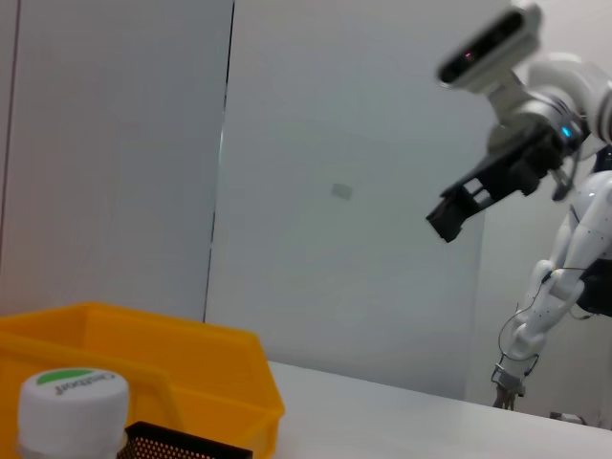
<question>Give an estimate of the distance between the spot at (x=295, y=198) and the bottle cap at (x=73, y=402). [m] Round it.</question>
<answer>0.70 m</answer>
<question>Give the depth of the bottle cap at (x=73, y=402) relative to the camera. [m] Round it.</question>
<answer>0.18 m</answer>
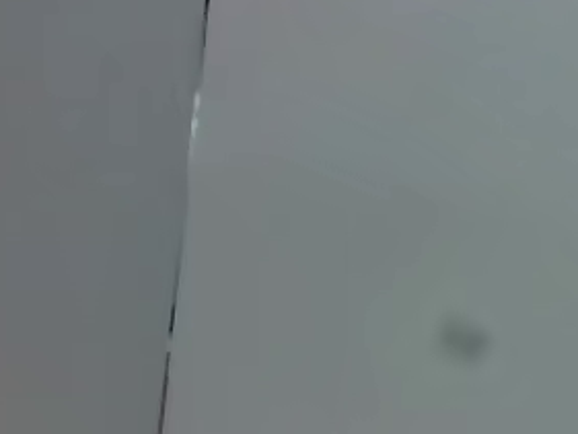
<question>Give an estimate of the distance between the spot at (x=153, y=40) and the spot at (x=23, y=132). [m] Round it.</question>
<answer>0.15 m</answer>
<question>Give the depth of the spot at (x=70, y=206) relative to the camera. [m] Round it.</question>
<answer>0.72 m</answer>
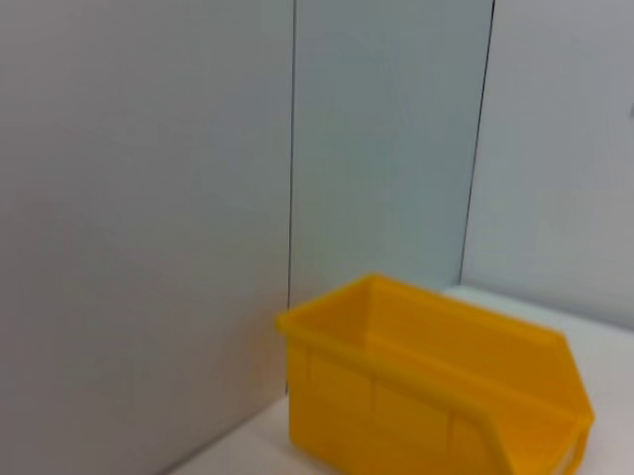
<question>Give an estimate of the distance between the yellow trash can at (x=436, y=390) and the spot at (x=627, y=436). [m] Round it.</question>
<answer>0.27 m</answer>
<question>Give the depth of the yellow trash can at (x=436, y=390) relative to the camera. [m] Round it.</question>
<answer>0.40 m</answer>
